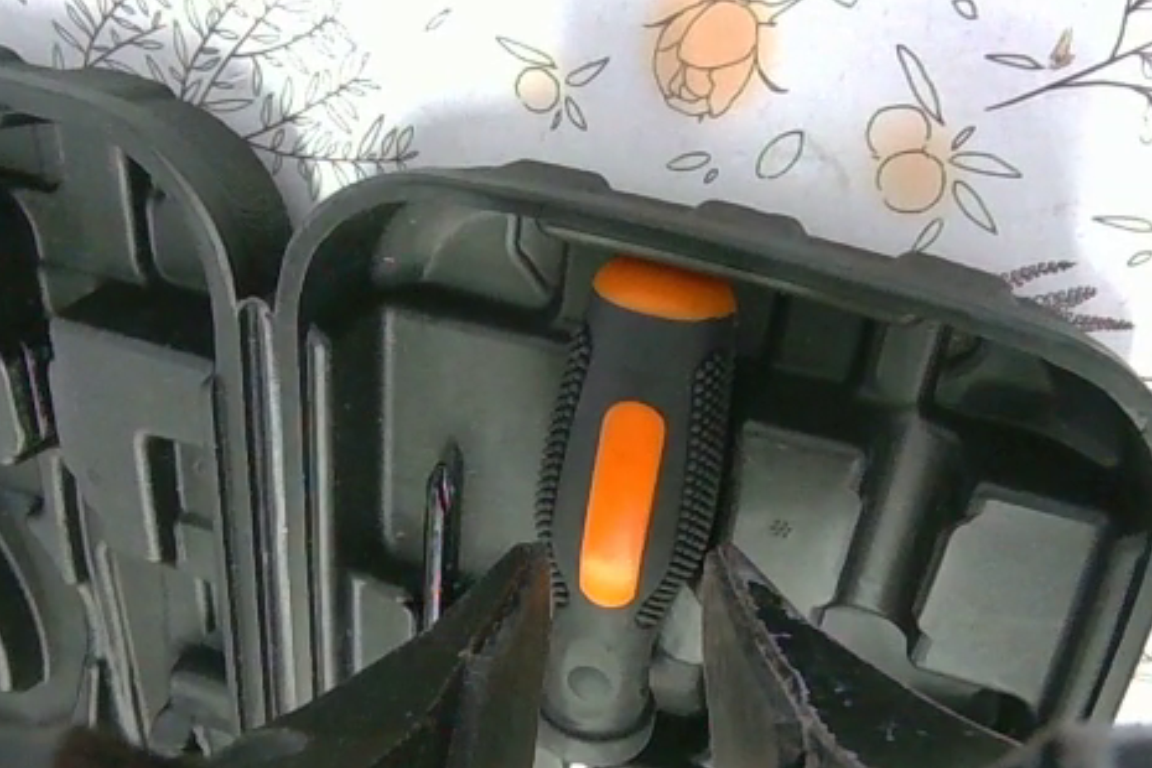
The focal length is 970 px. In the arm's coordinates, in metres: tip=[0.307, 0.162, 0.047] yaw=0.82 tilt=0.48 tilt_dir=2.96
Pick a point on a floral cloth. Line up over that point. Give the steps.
Floral cloth: at (1101, 70)
Spot straight below the gripper: (638, 534)
Offset right in the picture ≈ 0.060 m
Offset up in the picture ≈ 0.069 m
Picture right, in the arm's axes = (cos(yaw), sin(yaw)) = (cos(0.82), sin(0.82)) = (0.682, 0.731)
Picture up, in the arm's axes = (-sin(yaw), cos(yaw)) = (-0.731, 0.682)
Move = offset right × picture right + offset up × picture up = 0.060 × (0.682, 0.731) + 0.069 × (-0.731, 0.682) = (-0.010, 0.091) m
New position = tip + move = (0.307, 0.162) + (-0.010, 0.091) = (0.297, 0.253) m
Distance to move = √((-0.010)² + 0.091²) = 0.092 m
Already lined up (within 0.02 m)? 0.092 ≥ 0.02, so no
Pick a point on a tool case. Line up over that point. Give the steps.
Tool case: at (142, 419)
Spot straight below the gripper: (638, 534)
Offset right in the picture ≈ -0.102 m
Offset up in the picture ≈ 0.005 m
Picture right, in the arm's axes = (cos(yaw), sin(yaw)) = (cos(0.82), sin(0.82)) = (0.682, 0.731)
Picture up, in the arm's axes = (-sin(yaw), cos(yaw)) = (-0.731, 0.682)
Move = offset right × picture right + offset up × picture up = -0.102 × (0.682, 0.731) + 0.005 × (-0.731, 0.682) = (-0.073, -0.071) m
New position = tip + move = (0.307, 0.162) + (-0.073, -0.071) = (0.234, 0.091) m
Distance to move = √((-0.073)² + (-0.071)²) = 0.102 m
Already lined up (within 0.02 m)? 0.102 ≥ 0.02, so no
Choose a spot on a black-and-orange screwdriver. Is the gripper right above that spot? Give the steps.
Black-and-orange screwdriver: at (632, 462)
Spot straight below the gripper: (638, 534)
Offset right in the picture ≈ -0.001 m
Offset up in the picture ≈ 0.013 m
Picture right, in the arm's axes = (cos(yaw), sin(yaw)) = (cos(0.82), sin(0.82)) = (0.682, 0.731)
Picture up, in the arm's axes = (-sin(yaw), cos(yaw)) = (-0.731, 0.682)
Move = offset right × picture right + offset up × picture up = -0.001 × (0.682, 0.731) + 0.013 × (-0.731, 0.682) = (-0.010, 0.008) m
New position = tip + move = (0.307, 0.162) + (-0.010, 0.008) = (0.297, 0.170) m
Distance to move = √((-0.010)² + 0.008²) = 0.013 m
Lined up (within 0.02 m)? 0.013 < 0.02, so yes
